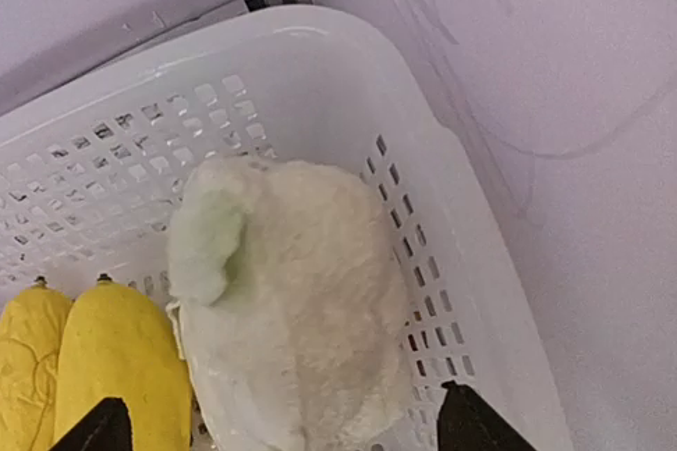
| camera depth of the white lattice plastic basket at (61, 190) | 191 mm. |
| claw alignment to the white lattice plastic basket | Left by 91 mm, then up by 0 mm. |
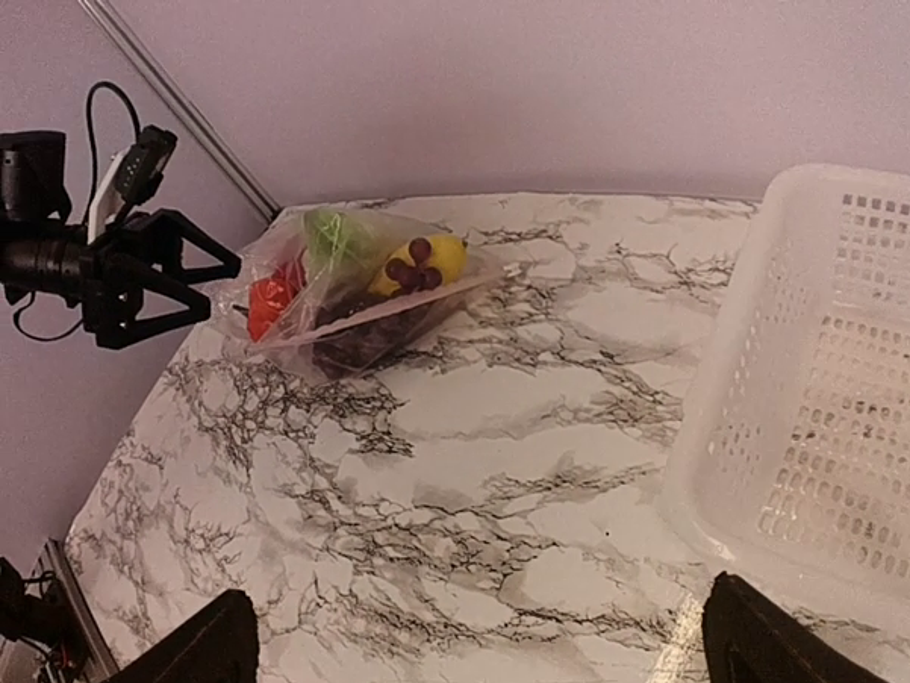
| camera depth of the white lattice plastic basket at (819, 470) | 274 mm. |
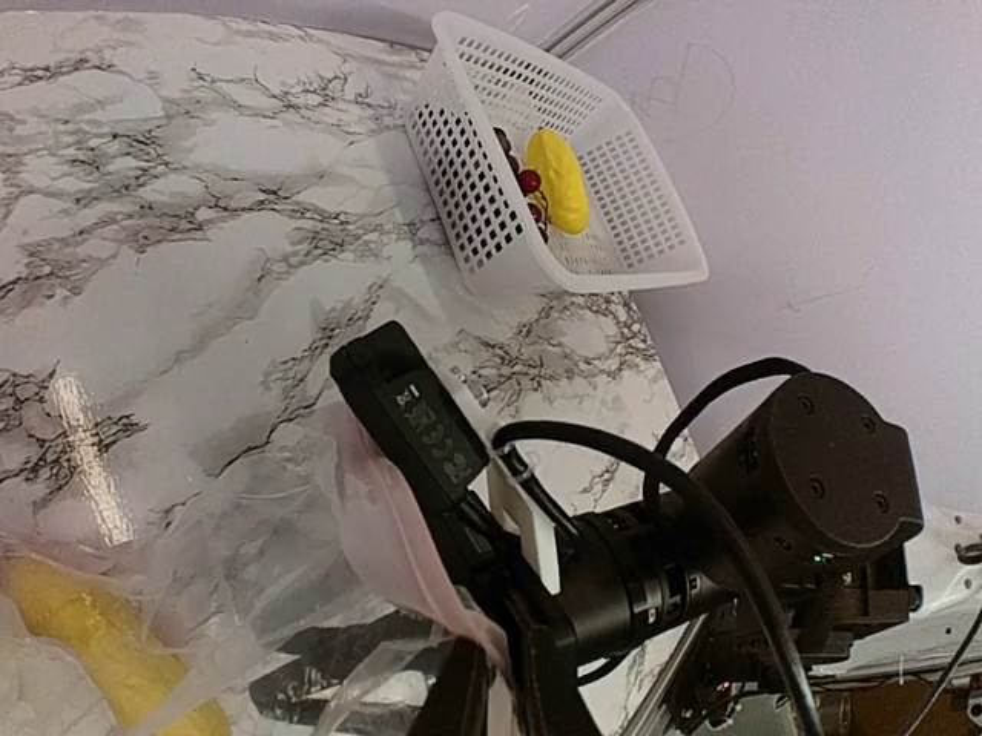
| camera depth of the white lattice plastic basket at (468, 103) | 323 mm. |
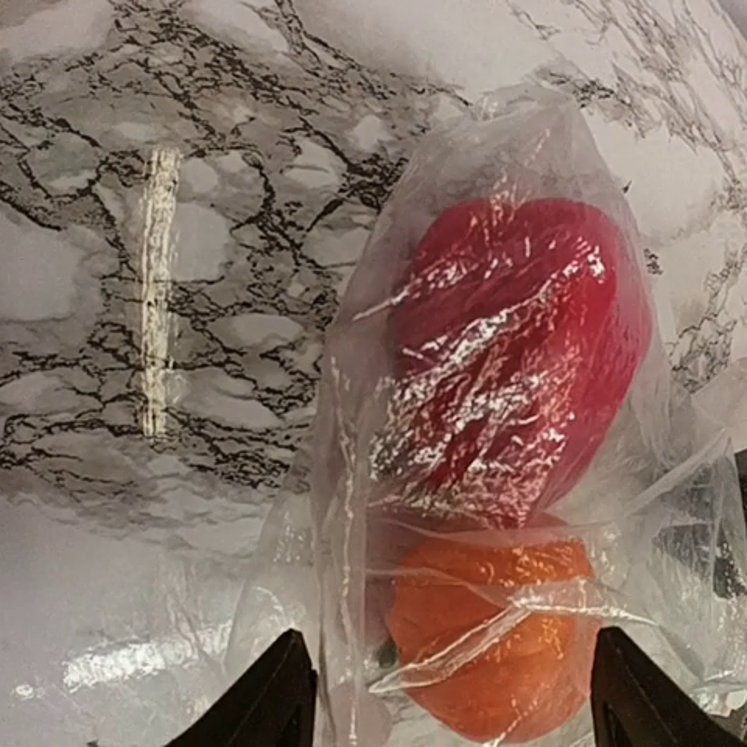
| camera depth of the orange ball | 127 mm. |
